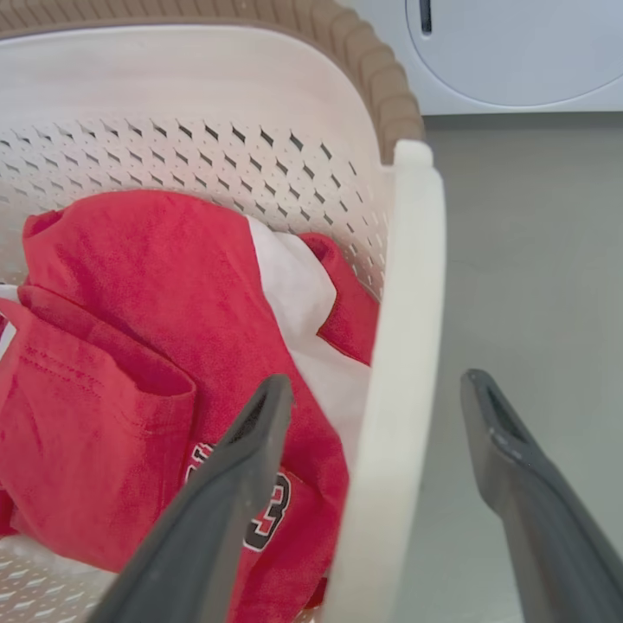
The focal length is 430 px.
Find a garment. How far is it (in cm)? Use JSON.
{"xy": [139, 357], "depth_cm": 18.5}
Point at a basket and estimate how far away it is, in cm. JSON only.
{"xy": [5, 106], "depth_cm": 16.4}
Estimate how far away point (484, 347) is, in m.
0.232
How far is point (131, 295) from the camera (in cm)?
19.2
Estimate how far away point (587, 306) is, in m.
0.228
